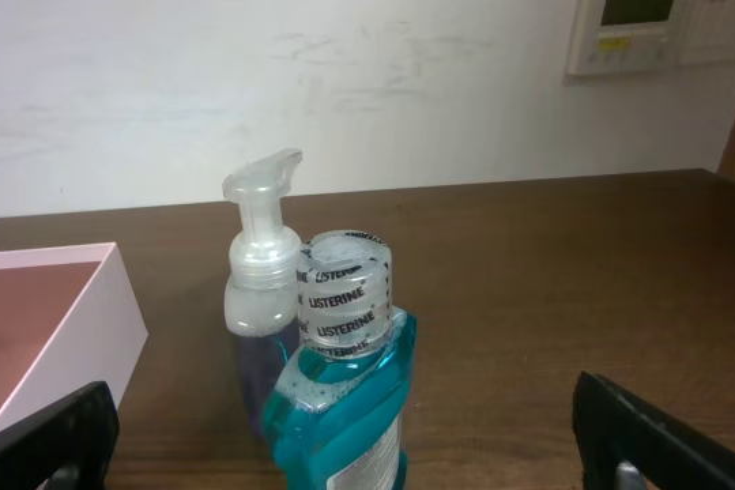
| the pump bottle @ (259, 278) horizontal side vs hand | left |
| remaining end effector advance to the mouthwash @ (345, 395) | 3.9 centimeters |
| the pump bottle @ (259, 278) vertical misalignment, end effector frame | 4.5 centimeters down |
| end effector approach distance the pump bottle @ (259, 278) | 13.7 centimeters |
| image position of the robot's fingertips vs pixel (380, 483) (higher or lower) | higher |
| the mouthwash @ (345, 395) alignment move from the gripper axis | 0.6 centimeters right / 3.4 centimeters down |
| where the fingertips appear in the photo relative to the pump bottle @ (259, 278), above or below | below |
